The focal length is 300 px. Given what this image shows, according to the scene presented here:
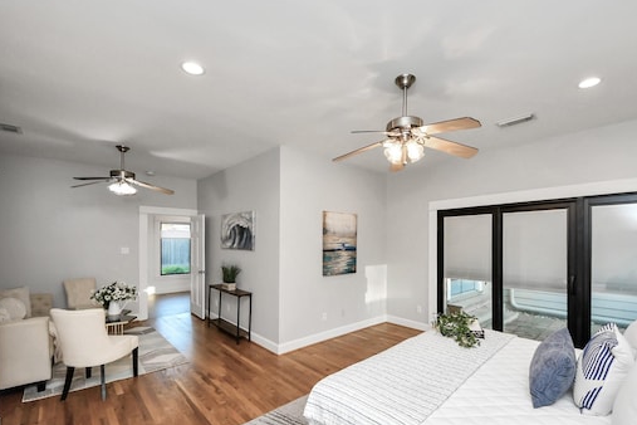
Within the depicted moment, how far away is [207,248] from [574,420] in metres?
5.71

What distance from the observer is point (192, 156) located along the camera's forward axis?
4786mm

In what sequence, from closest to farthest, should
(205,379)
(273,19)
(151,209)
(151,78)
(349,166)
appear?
(273,19), (151,78), (205,379), (349,166), (151,209)

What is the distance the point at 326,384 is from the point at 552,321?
3.55 m

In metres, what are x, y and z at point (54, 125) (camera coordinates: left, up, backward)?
(2.91, 0.95, -3.68)

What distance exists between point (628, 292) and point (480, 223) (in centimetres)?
177

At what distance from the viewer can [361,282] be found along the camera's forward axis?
16.4 feet

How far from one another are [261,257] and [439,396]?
10.5 feet

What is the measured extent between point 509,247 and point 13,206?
7234 mm

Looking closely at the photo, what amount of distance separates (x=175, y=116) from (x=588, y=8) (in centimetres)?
341

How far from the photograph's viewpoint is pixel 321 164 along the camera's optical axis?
4556mm

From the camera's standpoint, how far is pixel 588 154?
10.9 feet

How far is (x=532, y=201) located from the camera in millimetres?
3773

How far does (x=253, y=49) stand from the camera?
86.0 inches

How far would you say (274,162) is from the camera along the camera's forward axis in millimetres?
4230

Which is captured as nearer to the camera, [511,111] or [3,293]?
[511,111]

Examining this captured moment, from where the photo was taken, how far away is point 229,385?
3.09 m

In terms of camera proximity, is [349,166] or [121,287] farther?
[349,166]

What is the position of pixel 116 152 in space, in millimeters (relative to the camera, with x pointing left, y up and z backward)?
(2938, 845, -4754)

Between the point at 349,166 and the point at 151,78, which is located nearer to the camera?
the point at 151,78

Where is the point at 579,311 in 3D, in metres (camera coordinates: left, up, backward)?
(-3.09, -1.17, -3.31)

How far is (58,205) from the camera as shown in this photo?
518 cm

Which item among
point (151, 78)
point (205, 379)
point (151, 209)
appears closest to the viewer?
point (151, 78)
